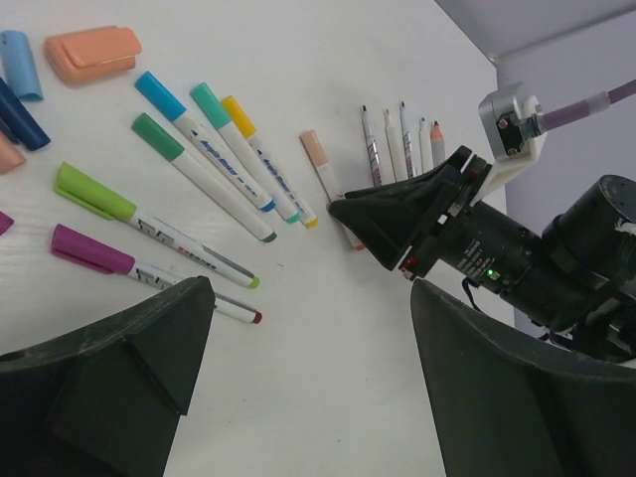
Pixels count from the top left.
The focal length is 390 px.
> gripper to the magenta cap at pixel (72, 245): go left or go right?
left
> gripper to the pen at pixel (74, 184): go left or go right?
left
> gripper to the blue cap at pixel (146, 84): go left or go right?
left
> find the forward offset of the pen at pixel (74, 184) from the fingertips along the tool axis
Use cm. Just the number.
6.4
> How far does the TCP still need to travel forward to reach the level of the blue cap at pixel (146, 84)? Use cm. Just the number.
13.7
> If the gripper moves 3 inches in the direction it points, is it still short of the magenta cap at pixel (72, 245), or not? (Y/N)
N
